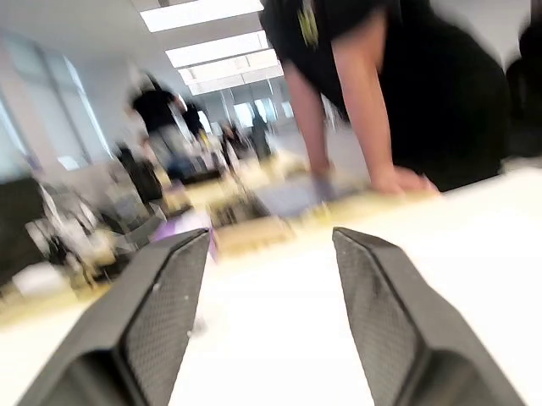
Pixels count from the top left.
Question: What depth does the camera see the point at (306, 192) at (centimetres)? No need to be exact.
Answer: Maybe 71 centimetres.

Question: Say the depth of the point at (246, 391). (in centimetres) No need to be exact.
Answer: About 23 centimetres.

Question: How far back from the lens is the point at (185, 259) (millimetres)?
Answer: It's about 79 millimetres away.

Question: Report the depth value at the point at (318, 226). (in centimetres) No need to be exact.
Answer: Depth: 51 centimetres.

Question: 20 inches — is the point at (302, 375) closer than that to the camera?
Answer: yes

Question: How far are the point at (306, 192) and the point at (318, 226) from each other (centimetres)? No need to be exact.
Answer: That's roughly 22 centimetres.

